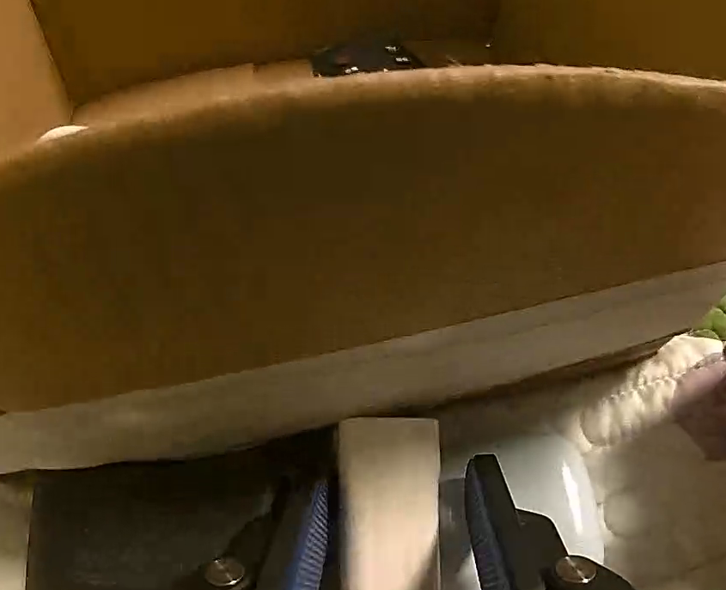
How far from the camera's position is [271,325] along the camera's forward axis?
0.070 metres

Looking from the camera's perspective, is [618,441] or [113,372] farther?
[618,441]

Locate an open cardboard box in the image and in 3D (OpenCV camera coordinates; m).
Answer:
[282, 233], at (-0.009, -0.007, 0.055)

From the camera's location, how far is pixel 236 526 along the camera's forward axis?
102 mm

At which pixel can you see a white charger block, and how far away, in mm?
(389, 525), 100 mm

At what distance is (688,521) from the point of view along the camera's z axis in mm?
115

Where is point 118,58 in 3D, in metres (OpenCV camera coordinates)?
(-0.110, -0.107, 0.202)

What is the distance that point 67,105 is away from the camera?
0.205 meters

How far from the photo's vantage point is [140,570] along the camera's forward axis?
94 mm

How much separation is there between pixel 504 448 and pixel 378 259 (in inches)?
3.58

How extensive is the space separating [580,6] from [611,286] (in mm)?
133

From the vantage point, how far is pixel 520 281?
75 millimetres

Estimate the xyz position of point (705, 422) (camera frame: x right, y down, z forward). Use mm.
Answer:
(103, 37, 131)

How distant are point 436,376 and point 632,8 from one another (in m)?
0.132

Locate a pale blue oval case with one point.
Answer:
(561, 507)

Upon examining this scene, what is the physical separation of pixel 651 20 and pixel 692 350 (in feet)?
0.345

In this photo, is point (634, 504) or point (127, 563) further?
point (634, 504)

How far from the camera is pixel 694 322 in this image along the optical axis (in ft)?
0.390

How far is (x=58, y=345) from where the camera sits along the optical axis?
62 mm

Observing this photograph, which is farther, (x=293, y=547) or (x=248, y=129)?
(x=293, y=547)
